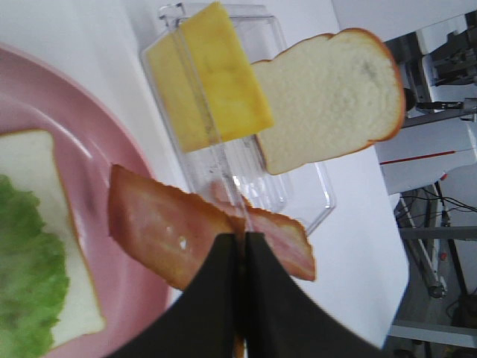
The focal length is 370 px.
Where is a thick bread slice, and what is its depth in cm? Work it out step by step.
Pixel: (333, 87)
Edge pixels: (309, 39), (342, 154)
Span in pixels = sqrt((342 - 309)**2 + (154 - 39)**2) = 120 px
Real span ~ 10.0 cm
Distance = focal length * real span / span in pixels = 370 * 10.0 / 120 = 30.8 cm
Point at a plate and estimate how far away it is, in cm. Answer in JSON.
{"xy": [39, 97], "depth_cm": 19.4}
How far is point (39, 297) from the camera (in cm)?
16.8
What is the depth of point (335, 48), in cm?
29.7
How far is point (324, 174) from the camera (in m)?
0.357
